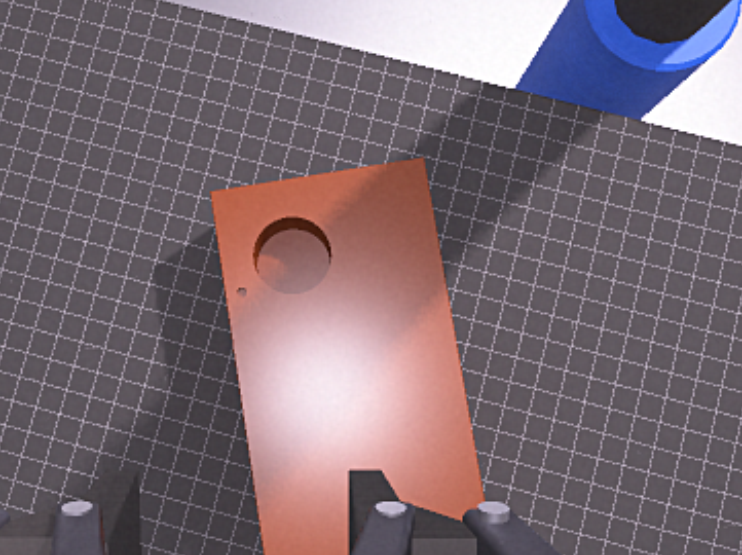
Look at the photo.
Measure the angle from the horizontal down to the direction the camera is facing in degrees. 82
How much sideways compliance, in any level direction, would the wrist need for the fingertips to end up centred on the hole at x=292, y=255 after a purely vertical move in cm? 10
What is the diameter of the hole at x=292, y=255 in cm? 4
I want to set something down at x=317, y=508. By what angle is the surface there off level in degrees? 0
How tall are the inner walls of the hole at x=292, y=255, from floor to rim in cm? 3
